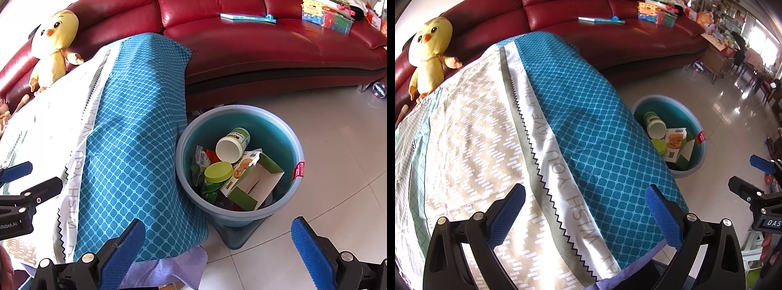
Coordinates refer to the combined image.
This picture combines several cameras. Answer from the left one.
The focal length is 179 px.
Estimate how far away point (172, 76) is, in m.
0.41
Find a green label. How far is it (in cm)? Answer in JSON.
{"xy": [233, 147], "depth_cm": 34.3}
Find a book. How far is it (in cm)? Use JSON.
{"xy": [247, 18], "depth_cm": 71.1}
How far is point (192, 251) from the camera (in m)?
0.24
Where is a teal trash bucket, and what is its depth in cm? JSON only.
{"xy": [282, 203], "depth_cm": 26.2}
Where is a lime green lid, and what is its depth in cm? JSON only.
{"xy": [218, 172], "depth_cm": 33.4}
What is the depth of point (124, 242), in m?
0.08
